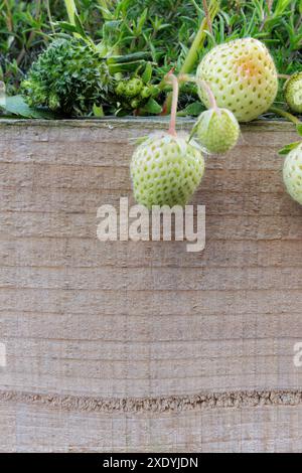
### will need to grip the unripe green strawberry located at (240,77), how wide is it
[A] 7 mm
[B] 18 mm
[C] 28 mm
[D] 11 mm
C

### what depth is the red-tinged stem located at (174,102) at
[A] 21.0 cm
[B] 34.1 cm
B

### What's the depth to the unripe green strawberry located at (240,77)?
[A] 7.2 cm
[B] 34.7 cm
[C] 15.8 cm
B

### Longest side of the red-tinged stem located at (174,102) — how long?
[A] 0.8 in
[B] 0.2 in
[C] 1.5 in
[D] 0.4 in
A

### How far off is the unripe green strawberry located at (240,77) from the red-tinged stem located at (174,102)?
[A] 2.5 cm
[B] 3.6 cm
A

